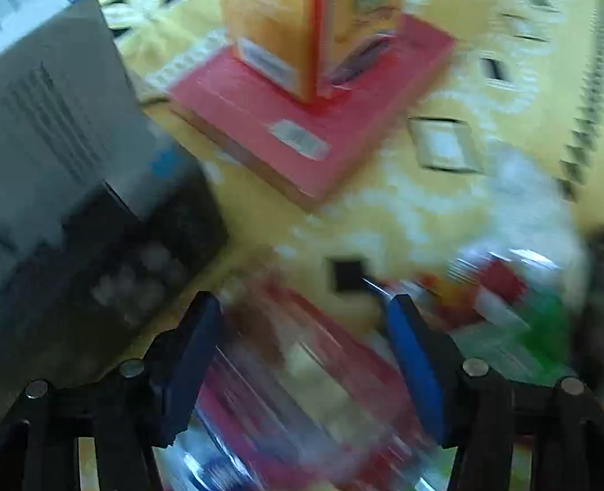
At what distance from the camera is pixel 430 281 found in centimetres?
16.1

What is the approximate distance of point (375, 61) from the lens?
0.18m

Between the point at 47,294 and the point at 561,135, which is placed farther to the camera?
the point at 561,135

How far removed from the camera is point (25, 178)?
6.9 cm

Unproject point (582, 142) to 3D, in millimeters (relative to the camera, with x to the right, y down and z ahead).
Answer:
(215, -72, 194)

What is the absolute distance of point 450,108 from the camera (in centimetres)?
19.7

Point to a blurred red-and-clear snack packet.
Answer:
(306, 379)

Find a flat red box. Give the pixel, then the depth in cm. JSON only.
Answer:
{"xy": [323, 118], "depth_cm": 17.8}

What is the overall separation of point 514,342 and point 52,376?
184mm

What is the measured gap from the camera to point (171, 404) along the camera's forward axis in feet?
0.23

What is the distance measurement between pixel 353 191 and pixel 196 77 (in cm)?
12.1

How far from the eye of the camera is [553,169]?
18.6 centimetres

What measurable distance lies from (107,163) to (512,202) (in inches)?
6.85

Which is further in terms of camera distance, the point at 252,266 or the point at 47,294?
the point at 252,266

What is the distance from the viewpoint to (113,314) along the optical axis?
0.400 feet

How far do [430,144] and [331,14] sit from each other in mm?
100

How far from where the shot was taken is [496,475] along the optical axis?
0.04 metres

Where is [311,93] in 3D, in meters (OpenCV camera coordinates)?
(0.005, -0.074, 0.160)

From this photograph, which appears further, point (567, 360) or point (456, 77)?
point (456, 77)
